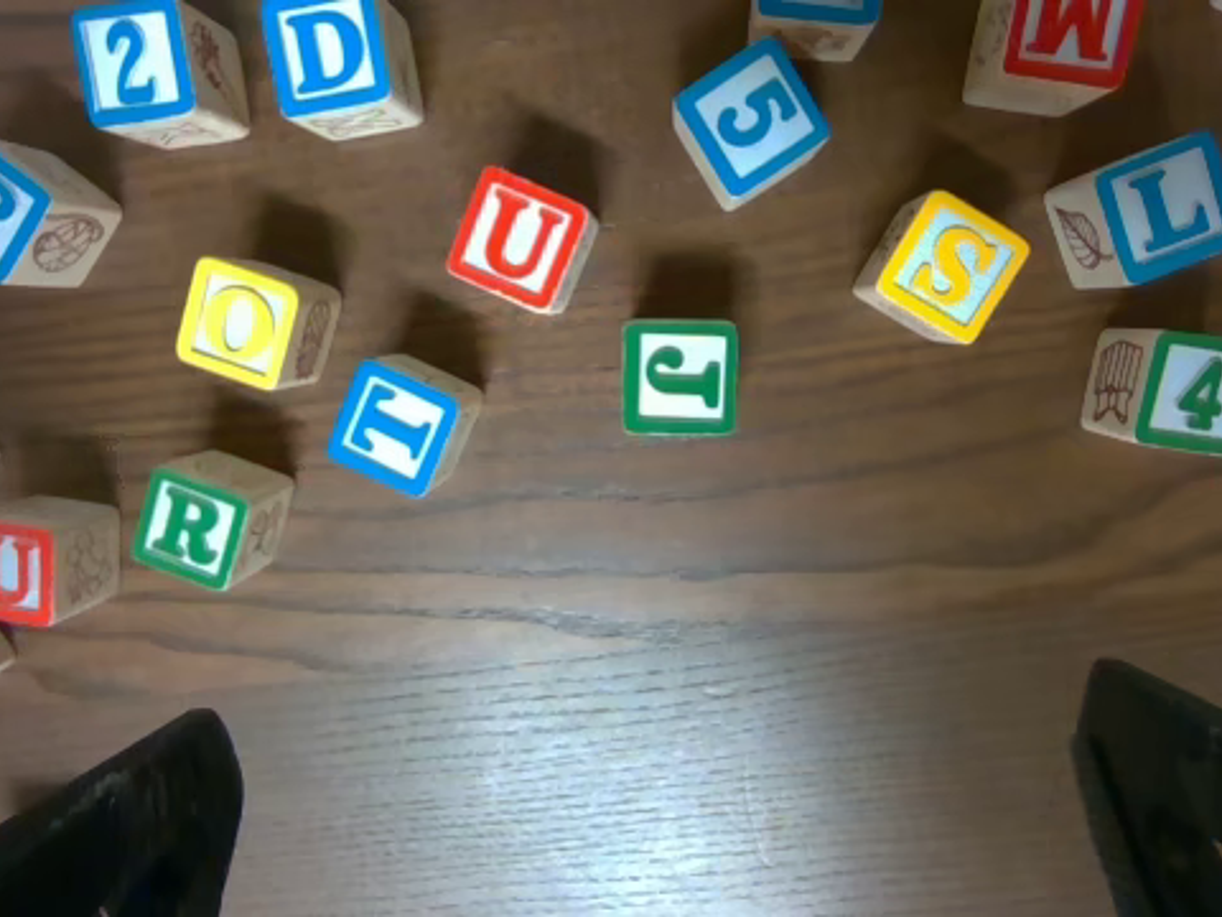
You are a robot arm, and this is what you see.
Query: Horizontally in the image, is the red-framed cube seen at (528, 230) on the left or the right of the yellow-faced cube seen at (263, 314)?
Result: right
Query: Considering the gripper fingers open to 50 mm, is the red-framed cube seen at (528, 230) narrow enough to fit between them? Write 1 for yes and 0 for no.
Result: 1
